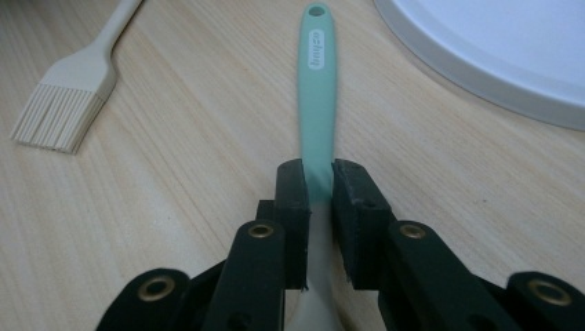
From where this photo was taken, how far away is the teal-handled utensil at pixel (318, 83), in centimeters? Looks like 11.4 centimeters.
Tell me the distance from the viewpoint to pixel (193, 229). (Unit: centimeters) About 11.3 centimeters.
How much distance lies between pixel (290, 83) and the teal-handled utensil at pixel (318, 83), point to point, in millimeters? They're about 27 millimeters apart.
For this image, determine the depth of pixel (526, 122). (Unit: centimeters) Estimated at 12.1 centimeters.
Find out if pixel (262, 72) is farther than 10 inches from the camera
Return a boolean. False
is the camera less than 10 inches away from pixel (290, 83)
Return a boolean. True
